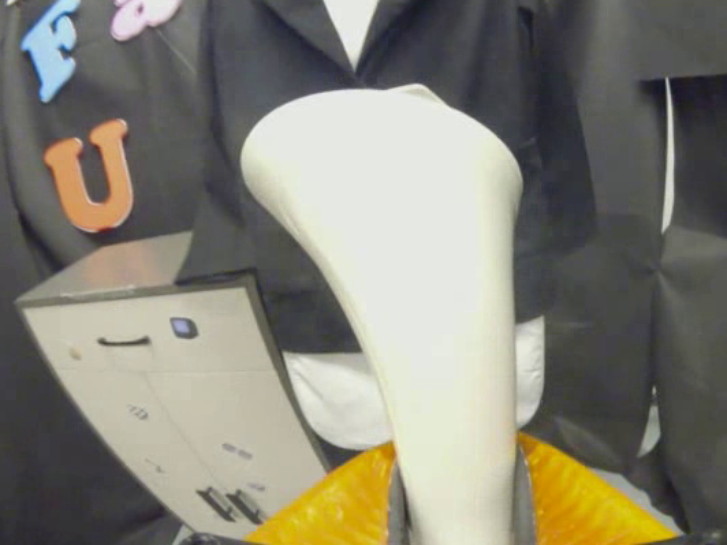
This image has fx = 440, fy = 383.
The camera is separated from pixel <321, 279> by 51.1 centimetres.
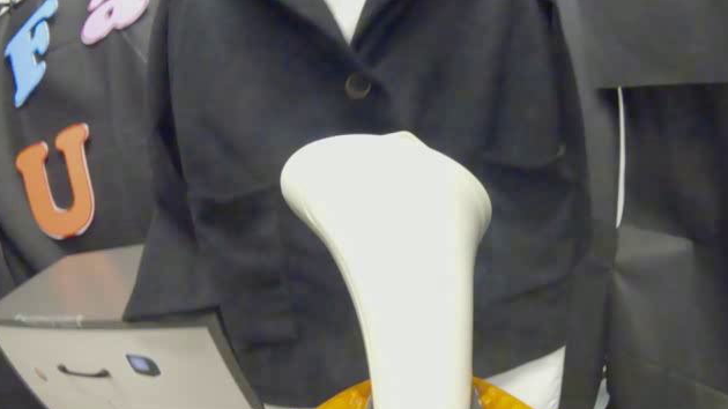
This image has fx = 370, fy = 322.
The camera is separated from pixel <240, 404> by 36.5 centimetres.
